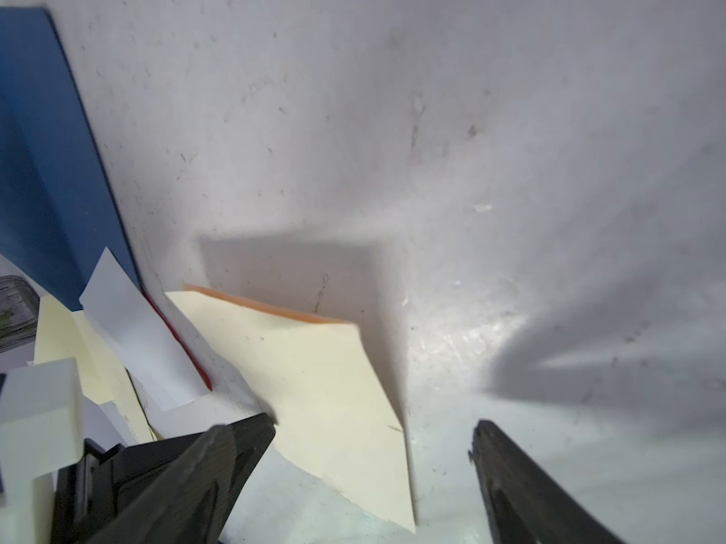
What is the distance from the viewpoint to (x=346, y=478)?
0.599 ft

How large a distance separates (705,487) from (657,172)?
0.082 metres

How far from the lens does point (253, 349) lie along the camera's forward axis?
16.3 centimetres

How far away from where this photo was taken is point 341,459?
175 millimetres

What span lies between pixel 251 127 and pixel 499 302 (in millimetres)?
98

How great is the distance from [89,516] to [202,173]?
161mm

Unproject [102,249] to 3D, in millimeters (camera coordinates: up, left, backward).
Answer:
(16, 200, -223)

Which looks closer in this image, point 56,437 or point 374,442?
point 56,437

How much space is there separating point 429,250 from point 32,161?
0.307m

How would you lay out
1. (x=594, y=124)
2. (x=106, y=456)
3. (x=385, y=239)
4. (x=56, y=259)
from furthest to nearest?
(x=56, y=259) → (x=106, y=456) → (x=385, y=239) → (x=594, y=124)

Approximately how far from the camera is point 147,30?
0.109 metres

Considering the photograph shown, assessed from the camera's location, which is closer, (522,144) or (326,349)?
(522,144)

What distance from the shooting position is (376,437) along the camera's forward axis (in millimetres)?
148

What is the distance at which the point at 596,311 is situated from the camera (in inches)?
3.14

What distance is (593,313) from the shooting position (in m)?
0.080

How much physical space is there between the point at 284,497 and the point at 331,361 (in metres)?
0.191

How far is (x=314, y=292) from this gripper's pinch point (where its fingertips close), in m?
0.053

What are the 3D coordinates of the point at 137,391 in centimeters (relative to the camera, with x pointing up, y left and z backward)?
(-13.8, 28.1, -36.9)

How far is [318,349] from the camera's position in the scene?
0.450 ft

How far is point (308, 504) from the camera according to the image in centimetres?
23.5

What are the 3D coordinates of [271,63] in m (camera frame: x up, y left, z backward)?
(0.060, 0.028, -0.091)

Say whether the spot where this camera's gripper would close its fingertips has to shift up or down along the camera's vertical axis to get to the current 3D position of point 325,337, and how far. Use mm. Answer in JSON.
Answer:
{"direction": "up", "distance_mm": 23}

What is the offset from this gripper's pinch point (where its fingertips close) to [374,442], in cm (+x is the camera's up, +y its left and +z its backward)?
(-2.9, -0.9, -5.5)

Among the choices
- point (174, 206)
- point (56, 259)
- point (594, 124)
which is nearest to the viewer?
point (594, 124)

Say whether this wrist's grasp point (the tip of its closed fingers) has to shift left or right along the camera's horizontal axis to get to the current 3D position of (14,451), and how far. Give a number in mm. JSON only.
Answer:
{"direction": "left", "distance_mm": 117}

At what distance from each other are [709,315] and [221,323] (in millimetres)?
185
